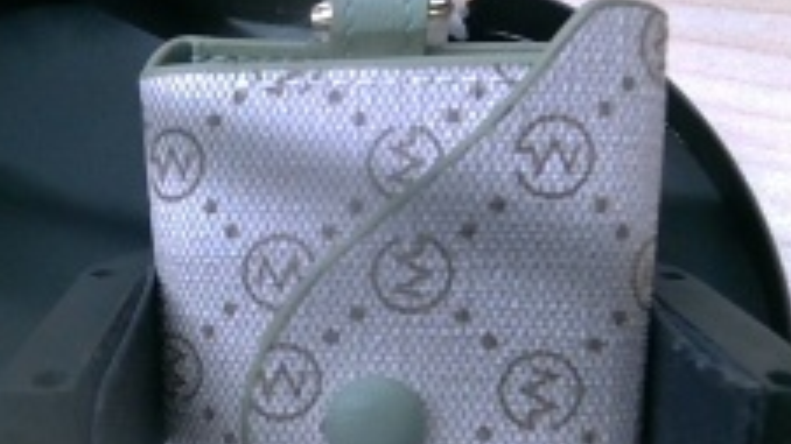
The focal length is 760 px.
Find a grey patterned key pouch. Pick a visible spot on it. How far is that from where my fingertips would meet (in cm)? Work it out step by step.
Where the fingertips would meet: pixel (370, 302), depth ~ 11.2 cm
Grey patterned key pouch: pixel (407, 183), depth ~ 7.8 cm
Forward = object depth - fingertip depth = 7.8 - 11.2 = -3.4 cm
Right of the fingertips ~ 0.1 cm
Down from the fingertips ~ -1.4 cm
Straight-line distance = sqrt(forward**2 + right**2 + down**2) = sqrt((-3.4)**2 + 0.1**2 + (-1.4)**2) = 3.7 cm
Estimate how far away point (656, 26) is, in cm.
7.6
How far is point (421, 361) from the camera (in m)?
0.080
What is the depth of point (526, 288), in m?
0.077
